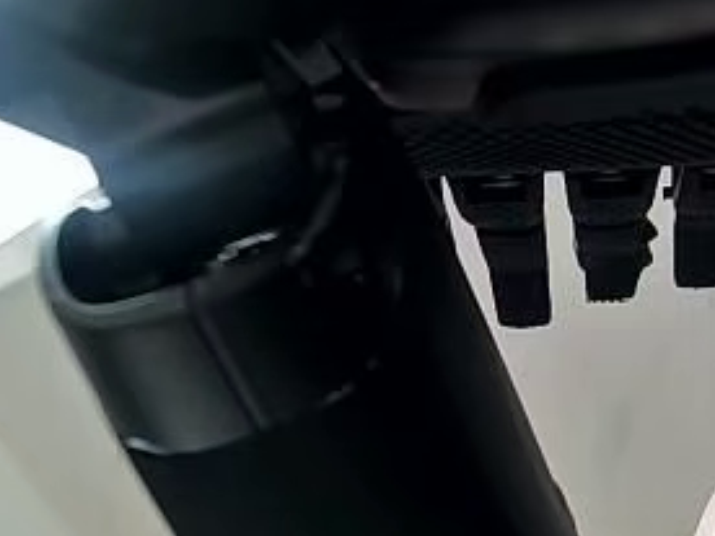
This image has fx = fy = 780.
the spot at 260,3 z distance from camera ... 0.057 m
camera proximity the spot at 641,433 vs the spot at 91,86 ... the spot at 91,86
true distance the spot at 661,151 to the spot at 330,508 ... 0.046 m
depth reading for the spot at 91,231 ... 0.068 m
the spot at 330,508 depth (from camera) ... 0.069 m
the spot at 661,151 depth estimate ... 0.074 m
the spot at 91,231 to the spot at 283,371 straight line ... 0.018 m
Euclidean distance the spot at 91,86 to the spot at 641,433 ... 0.909 m
